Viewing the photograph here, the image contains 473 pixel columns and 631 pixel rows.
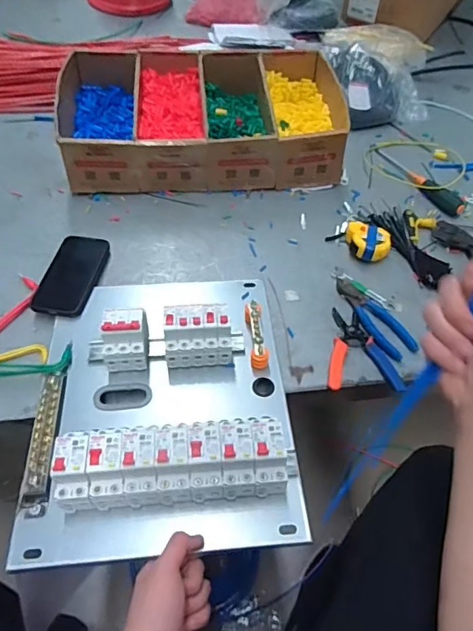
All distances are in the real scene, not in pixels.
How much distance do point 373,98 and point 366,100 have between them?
0.02 m

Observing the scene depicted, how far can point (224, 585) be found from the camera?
0.93 m

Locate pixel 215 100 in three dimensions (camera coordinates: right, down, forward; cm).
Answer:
(-4.6, -47.3, 106.4)

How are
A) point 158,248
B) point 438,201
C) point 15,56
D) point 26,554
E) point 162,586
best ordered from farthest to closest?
point 15,56 > point 438,201 > point 158,248 > point 26,554 > point 162,586

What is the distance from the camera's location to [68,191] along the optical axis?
0.93 meters

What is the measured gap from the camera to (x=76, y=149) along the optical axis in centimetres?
85.2

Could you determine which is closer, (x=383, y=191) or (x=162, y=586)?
(x=162, y=586)

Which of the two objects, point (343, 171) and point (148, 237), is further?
point (343, 171)

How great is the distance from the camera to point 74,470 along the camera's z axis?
50.6 cm

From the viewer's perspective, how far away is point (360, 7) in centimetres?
133.9

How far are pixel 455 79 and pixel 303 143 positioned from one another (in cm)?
64.9

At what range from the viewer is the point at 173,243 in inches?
33.73

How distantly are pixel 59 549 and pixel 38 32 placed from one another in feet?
4.45

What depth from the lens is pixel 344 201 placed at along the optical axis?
94.5 centimetres

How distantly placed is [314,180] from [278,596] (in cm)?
81.2

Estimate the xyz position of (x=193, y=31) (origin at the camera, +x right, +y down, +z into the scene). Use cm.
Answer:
(-12.4, -81.5, 138.7)

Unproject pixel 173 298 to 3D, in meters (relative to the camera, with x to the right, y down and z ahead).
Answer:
(-0.100, -0.027, 0.768)

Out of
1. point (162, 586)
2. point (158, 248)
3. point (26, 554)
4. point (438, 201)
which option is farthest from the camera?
point (438, 201)

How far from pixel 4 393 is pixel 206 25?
3.941ft

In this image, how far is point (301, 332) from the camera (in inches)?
29.77

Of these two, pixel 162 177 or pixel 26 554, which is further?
pixel 162 177

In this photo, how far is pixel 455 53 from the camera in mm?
1304

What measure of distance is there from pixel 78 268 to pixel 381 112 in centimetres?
76.6
